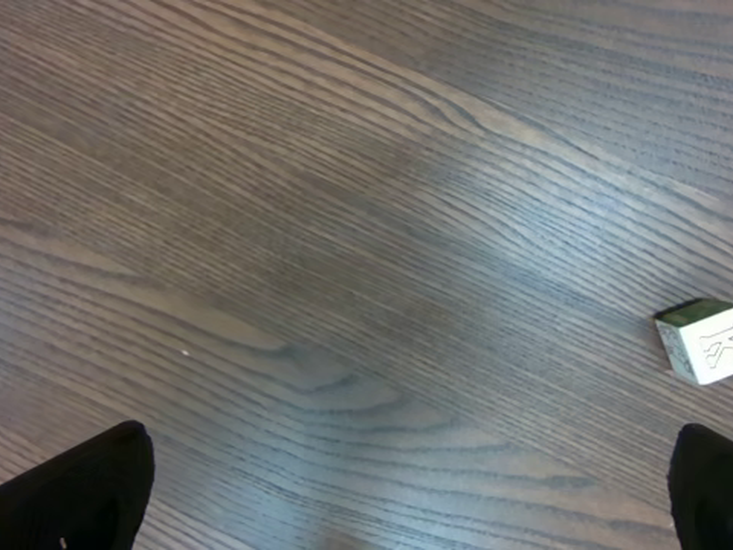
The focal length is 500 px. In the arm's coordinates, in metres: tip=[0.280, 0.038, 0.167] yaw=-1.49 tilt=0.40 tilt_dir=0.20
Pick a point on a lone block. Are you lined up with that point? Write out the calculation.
Lone block: at (707, 339)
Spot straight below the gripper: (417, 319)
Gap right in the picture ≈ 0.138 m
Gap up in the picture ≈ -0.003 m
Picture right, in the arm's axes = (cos(yaw), sin(yaw)) = (cos(-1.49), sin(-1.49)) = (0.081, -0.997)
Picture up, in the arm's axes = (-sin(yaw), cos(yaw)) = (0.997, 0.081)
Move = gap right × picture right + gap up × picture up = 0.138 × (0.081, -0.997) + (-0.003) × (0.997, 0.081) = (0.008, -0.138) m
Target = tip + move = (0.280, 0.038) + (0.008, -0.138) = (0.288, -0.100) m
Length of the move = √(0.008² + (-0.138)²) = 0.138 m
Lined up (within 0.02 m)? 0.138 ≥ 0.02, so no
